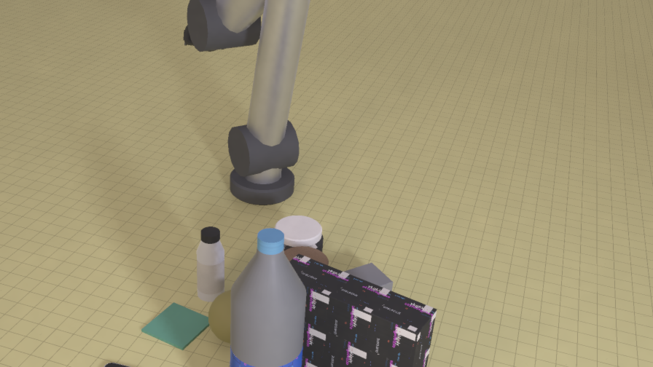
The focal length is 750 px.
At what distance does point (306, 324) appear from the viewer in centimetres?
102.1

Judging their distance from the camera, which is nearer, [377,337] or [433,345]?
[377,337]

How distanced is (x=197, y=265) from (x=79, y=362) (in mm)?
229

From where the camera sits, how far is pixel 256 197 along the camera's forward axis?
1.475m

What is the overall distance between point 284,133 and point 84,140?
51.6 cm

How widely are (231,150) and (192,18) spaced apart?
268 mm

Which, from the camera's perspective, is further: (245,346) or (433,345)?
(433,345)

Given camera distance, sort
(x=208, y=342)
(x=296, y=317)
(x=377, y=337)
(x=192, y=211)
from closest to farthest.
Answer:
(x=296, y=317) < (x=377, y=337) < (x=208, y=342) < (x=192, y=211)

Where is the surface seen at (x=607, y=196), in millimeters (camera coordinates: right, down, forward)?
(608, 29, 1618)

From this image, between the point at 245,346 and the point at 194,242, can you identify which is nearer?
the point at 245,346

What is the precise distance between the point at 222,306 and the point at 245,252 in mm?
252

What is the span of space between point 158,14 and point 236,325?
1.882 meters

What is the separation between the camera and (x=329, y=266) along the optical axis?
103.4cm

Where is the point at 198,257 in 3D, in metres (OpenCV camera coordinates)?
(-0.202, 0.117, 1.181)

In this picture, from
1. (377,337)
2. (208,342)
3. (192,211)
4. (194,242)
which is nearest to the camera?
(377,337)

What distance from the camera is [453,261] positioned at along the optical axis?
136.4 cm

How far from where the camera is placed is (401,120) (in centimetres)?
189.7

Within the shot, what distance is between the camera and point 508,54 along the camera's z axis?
2407 millimetres

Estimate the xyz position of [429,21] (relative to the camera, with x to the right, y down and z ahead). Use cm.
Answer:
(36.9, -58.0, 267.3)

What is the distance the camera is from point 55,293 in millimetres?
1205

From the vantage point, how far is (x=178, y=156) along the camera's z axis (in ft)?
5.391

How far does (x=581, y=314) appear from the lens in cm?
125.3

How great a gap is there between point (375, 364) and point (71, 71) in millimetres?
1401
